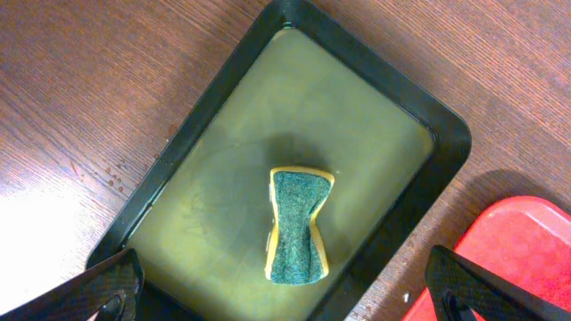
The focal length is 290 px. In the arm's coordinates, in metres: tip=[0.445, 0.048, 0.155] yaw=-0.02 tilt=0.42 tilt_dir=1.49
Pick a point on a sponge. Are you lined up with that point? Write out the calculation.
Sponge: pixel (300, 222)
Going straight down, the gripper lands at: (280, 198)
Offset right in the picture: about 0.015 m
Offset up in the picture: about -0.019 m
Picture right, in the arm's axes = (cos(yaw), sin(yaw)) = (cos(-0.02), sin(-0.02)) = (1.000, -0.020)
Picture up, in the arm's axes = (-sin(yaw), cos(yaw)) = (0.020, 1.000)
Move = offset right * picture right + offset up * picture up = 0.015 * (1.000, -0.020) + (-0.019) * (0.020, 1.000) = (0.015, -0.019) m
New position = tip + move = (0.445, 0.048) + (0.015, -0.019) = (0.460, 0.029) m
Length of the move = sqrt(0.015^2 + (-0.019)^2) = 0.024 m
Lined up (within 0.02 m)? 0.024 >= 0.02, so no
